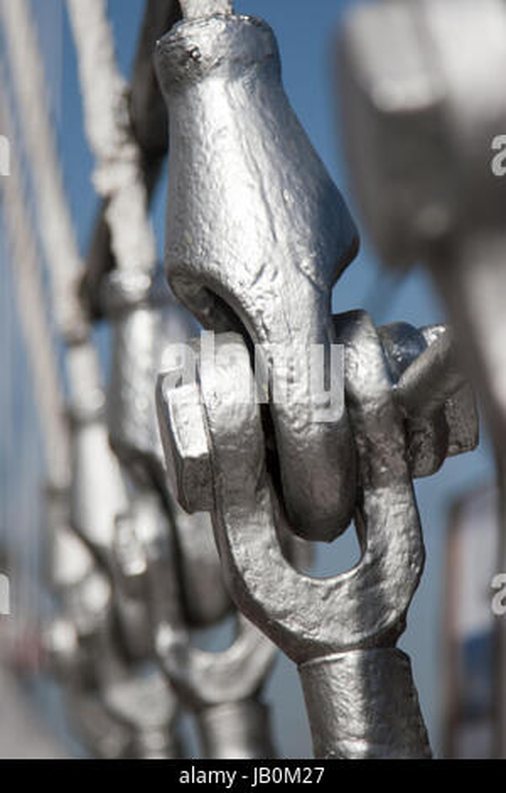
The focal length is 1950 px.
the metal nut near (x=184, y=442) depth (from camera) ... 64 centimeters.
longest extent of the metal nut near (x=184, y=442) ... 5 centimeters.
